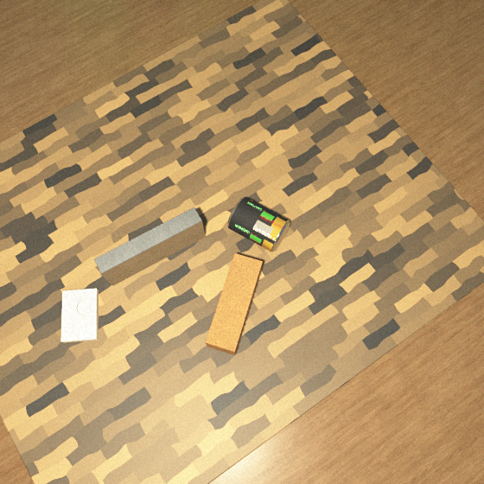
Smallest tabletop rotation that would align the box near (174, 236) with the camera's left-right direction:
30°
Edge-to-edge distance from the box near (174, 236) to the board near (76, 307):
2.9 centimetres
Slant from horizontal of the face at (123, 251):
0°
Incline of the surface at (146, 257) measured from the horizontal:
90°
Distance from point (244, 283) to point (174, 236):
16.2 centimetres
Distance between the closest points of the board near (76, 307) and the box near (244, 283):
21.6 centimetres
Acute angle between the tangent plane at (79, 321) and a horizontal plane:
0°
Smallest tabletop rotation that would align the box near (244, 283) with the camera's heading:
17°
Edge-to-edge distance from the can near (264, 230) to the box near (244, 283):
3.4 centimetres
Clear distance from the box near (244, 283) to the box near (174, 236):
8.3 centimetres
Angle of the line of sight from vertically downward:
19°
